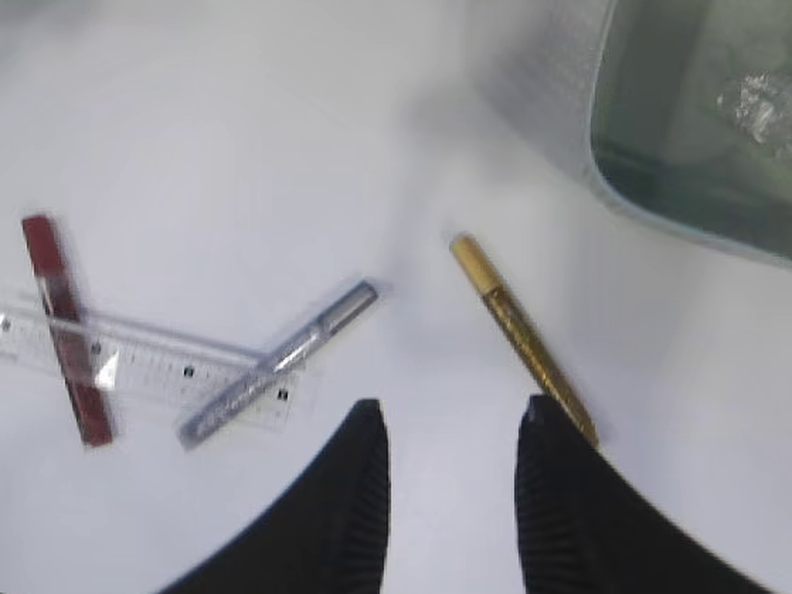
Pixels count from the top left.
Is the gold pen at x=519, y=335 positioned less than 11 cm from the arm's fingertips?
No
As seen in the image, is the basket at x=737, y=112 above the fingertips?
Yes
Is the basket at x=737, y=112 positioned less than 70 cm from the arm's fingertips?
Yes
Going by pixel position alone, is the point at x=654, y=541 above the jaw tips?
No
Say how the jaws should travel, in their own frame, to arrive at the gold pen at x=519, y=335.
Right by 4.0 cm, down by 10.4 cm, forward by 21.2 cm
